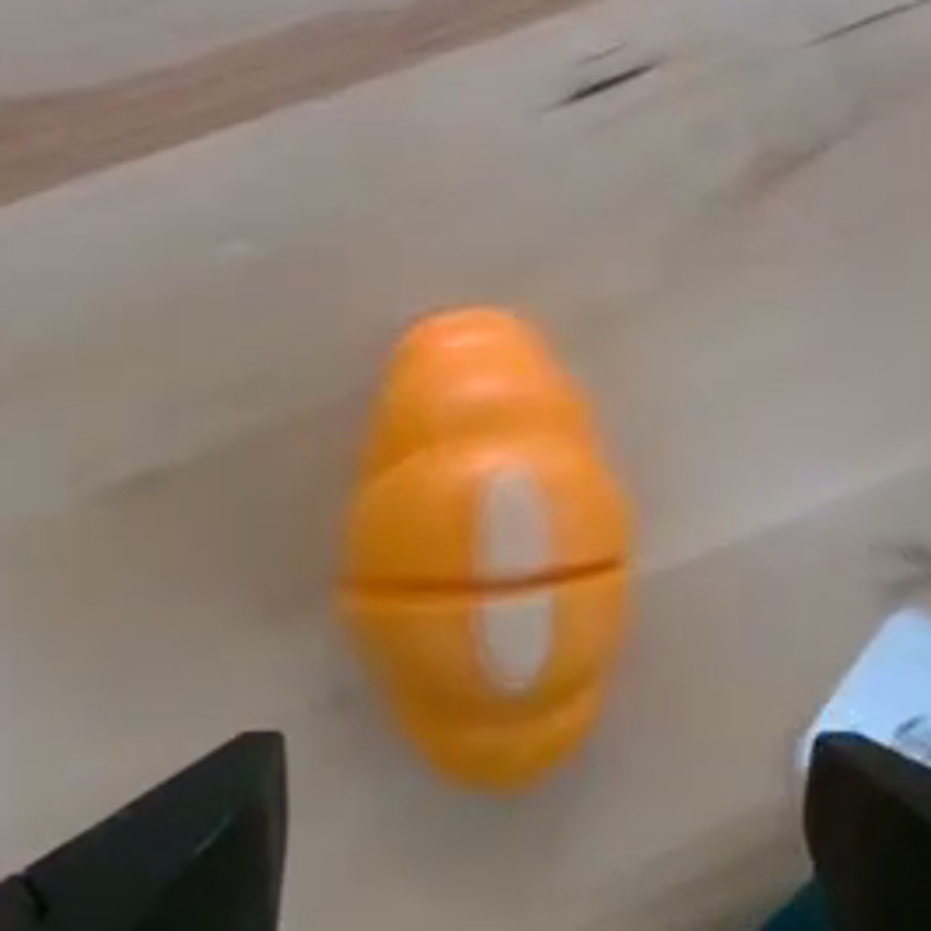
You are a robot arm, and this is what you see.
From end to end, how long is the orange toy fruit located at (484, 589) in cm?
7.0

which one closer to camera, the small white card located at (929, 694) or the orange toy fruit located at (484, 589)?
orange toy fruit

How far is it from the small white card located at (929, 694) over to the orange toy fruit located at (484, 589) in cm?
9.2

